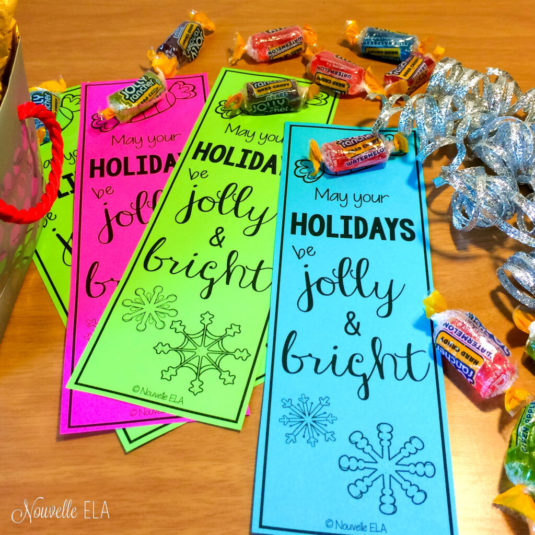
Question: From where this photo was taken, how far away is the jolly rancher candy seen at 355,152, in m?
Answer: 0.378 meters

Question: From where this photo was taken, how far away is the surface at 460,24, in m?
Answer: 0.461 meters

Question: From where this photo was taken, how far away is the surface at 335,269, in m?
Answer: 0.353 meters

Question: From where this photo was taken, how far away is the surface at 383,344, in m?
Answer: 0.334 meters

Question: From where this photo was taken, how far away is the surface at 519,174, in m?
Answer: 0.373 meters

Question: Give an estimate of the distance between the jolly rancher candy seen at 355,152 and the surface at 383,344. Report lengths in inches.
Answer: 4.0 inches

